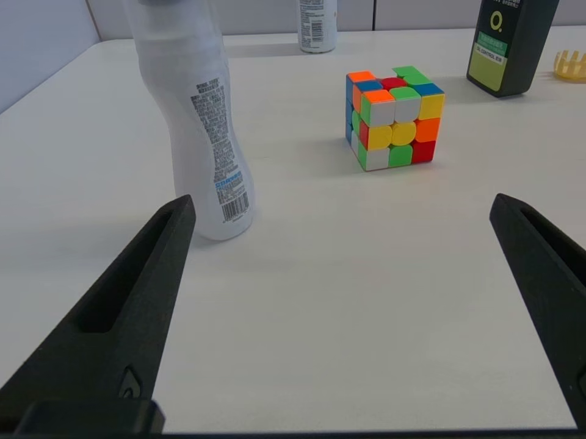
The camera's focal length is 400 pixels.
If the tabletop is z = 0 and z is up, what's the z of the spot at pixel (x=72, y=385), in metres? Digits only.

0.112

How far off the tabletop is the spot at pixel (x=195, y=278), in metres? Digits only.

0.000

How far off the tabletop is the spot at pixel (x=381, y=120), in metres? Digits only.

0.043

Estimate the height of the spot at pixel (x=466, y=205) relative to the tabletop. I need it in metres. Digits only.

0.000

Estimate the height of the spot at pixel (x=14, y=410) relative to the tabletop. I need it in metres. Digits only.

0.113

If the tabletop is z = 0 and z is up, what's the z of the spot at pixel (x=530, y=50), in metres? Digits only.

0.046

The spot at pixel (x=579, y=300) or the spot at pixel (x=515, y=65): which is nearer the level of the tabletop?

spot at pixel (x=515, y=65)

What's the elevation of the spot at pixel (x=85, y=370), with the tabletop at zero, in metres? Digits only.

0.112

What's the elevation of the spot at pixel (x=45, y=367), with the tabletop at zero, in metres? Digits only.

0.112

